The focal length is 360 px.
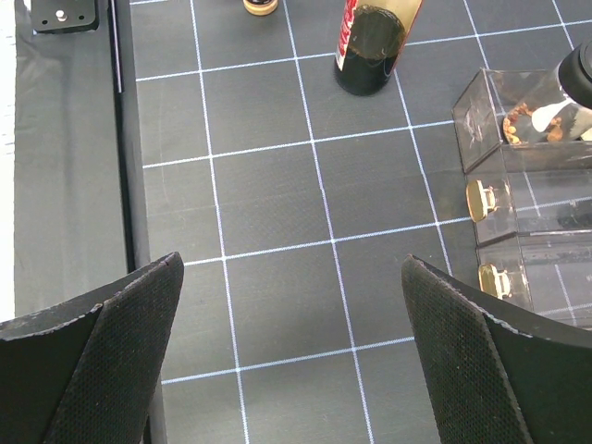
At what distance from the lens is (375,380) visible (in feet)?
1.08

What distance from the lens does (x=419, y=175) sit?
0.38m

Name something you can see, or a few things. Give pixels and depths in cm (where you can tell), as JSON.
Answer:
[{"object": "rack", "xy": [518, 217]}, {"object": "black rail", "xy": [126, 139], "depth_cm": 38.6}]

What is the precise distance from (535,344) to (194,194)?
340mm

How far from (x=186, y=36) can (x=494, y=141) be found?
0.35 m

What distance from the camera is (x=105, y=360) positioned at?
91 mm

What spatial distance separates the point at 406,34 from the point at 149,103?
27.2 cm

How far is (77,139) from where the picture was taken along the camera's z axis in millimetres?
377

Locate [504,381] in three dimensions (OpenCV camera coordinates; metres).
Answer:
(0.045, 0.035, 0.077)

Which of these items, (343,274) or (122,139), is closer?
(343,274)

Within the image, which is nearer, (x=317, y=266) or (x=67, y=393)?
(x=67, y=393)

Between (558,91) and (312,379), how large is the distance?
0.34m

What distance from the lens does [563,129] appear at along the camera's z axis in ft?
1.09

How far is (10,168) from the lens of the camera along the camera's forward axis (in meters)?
0.37

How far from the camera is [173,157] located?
0.38 metres

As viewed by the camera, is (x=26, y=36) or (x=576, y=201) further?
(x=26, y=36)

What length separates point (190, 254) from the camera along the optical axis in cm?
35.4

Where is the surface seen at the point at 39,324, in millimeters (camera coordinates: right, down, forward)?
(-56, 22, 78)
